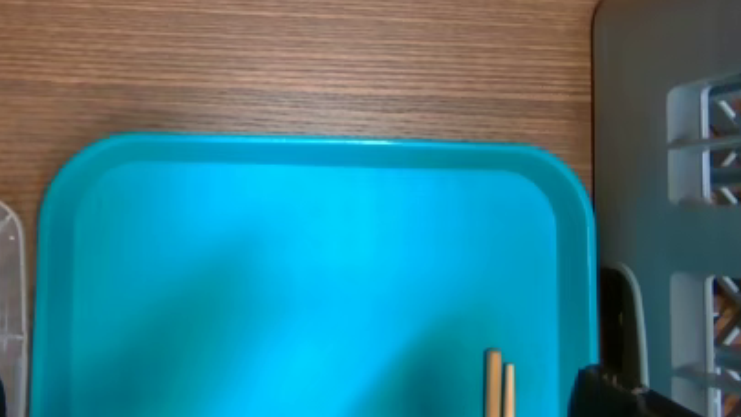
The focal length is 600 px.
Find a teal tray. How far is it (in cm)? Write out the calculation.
Pixel: (288, 278)
Edge pixels: (37, 320), (595, 320)
Apparent size = 595 - 37 = 558 px
True size ≈ 29.8 cm
Depth = focal length * true size / apparent size = 600 * 29.8 / 558 = 32.0 cm
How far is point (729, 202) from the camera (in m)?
0.280
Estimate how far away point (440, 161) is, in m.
0.336
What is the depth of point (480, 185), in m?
0.343
